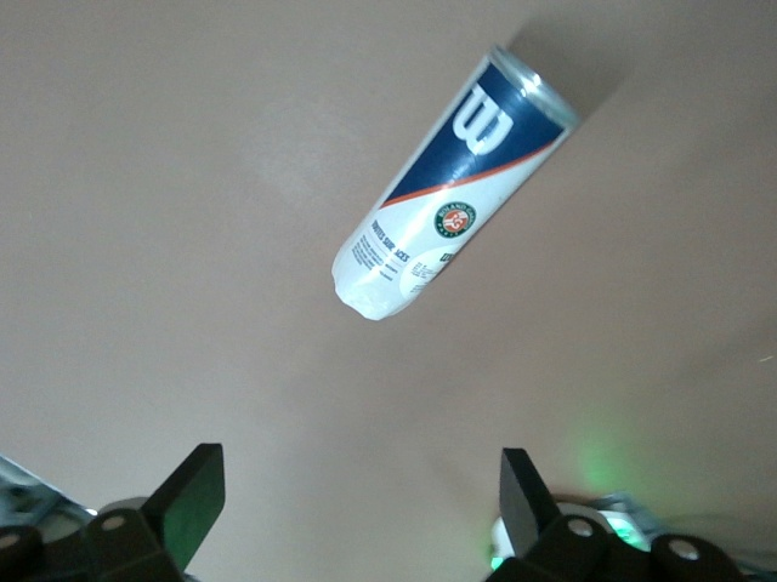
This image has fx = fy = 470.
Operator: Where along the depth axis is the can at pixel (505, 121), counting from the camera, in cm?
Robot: 28.4 cm, roughly.
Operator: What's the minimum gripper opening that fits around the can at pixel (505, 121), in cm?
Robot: Around 7.0 cm, I'd say.
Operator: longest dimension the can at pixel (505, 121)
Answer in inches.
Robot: close to 8.4 in
